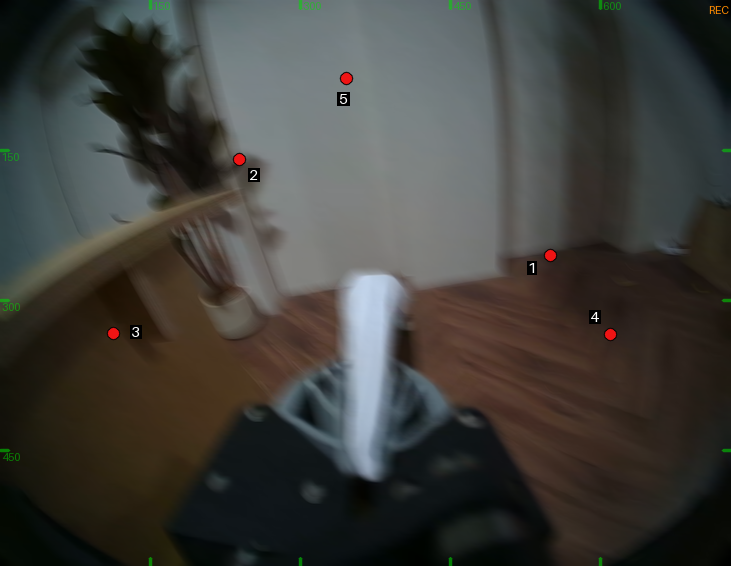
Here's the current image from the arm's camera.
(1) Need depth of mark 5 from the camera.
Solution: 1.2 m.
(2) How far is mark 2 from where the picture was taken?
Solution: 1.4 m.
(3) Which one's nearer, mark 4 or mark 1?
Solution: Mark 4.
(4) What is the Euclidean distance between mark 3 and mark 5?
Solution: 1.4 m.
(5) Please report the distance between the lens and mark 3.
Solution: 0.2 m.
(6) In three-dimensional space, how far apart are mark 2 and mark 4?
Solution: 1.9 m.
